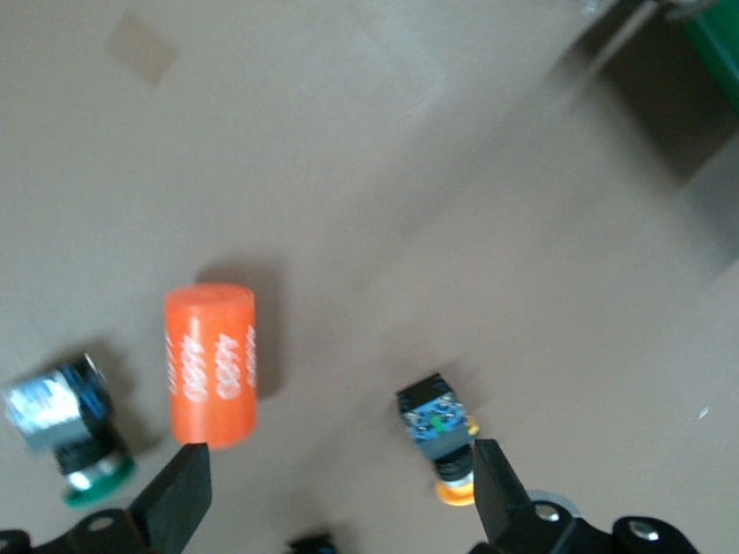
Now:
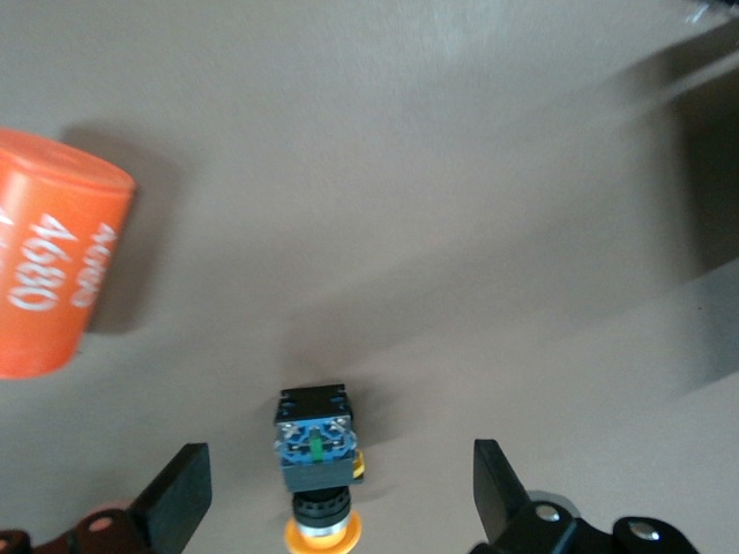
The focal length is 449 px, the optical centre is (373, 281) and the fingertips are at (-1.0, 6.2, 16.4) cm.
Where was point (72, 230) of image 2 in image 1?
[234, 337]
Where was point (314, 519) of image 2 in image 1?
[454, 474]
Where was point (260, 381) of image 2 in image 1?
[380, 391]
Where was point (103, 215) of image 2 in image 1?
[245, 320]
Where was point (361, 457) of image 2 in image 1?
[471, 419]
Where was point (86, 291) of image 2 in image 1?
[251, 372]
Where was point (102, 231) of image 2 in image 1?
[249, 330]
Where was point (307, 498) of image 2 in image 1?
[444, 461]
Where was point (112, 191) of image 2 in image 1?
[244, 303]
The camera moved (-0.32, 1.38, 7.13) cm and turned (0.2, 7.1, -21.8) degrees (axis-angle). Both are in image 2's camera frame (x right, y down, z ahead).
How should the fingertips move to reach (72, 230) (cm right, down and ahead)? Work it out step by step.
In image 1: (234, 337)
Lens distortion: small
With the camera's turn undone = (234, 337) rotated by (-0.2, -7.1, 21.8) degrees = (160, 272)
Shift in x = 160 - 72 = 88 px
Pixels from centre = 160 - 373 = -213 px
Depth = (focal length * move right - pixels from centre * move ahead) / shift = (449 * (-0.32) - (-213) * 7.13) / 88 = (-143.68 - (-1518.69)) / 88 = 1375.01 / 88 = 15.6 cm
Right of the camera ~ -10.6 cm
Down from the camera ~ -1.8 cm
Offset = (right, down, depth) - fingertips = (-10.6, -1.8, 15.6) - (-1.0, 6.2, 16.4) = (-9.6, -8.0, -0.8) cm
Would closing now pinch that exact spot? no
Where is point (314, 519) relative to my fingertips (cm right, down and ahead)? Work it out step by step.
In image 1: (454, 474)
Lens distortion: small
With the camera's turn undone = (454, 474) rotated by (-0.2, -7.1, 21.8) degrees = (322, 481)
Shift in y = 481 - 519 = -38 px
Pixels from centre = 481 - 281 = 200 px
Depth = (focal length * move down - pixels from centre * move ahead) / shift = (449 * 1.38 - 200 * 7.13) / (-38) = (619.62 - 1426) / (-38) = -806.38 / (-38) = 21.2 cm
Right of the camera = (x - centre x) * depth / focal length = (314 - 373) * 21.2 / 449 = -2.8 cm
Down from the camera = (y - centre y) * depth / focal length = (519 - 281) * 21.2 / 449 = 11.2 cm
Offset = (right, down, depth) - fingertips = (-2.8, 11.2, 21.2) - (-1.0, 6.2, 16.4) = (-1.8, 5.0, 4.8) cm
Would closing now pinch that exact spot? no
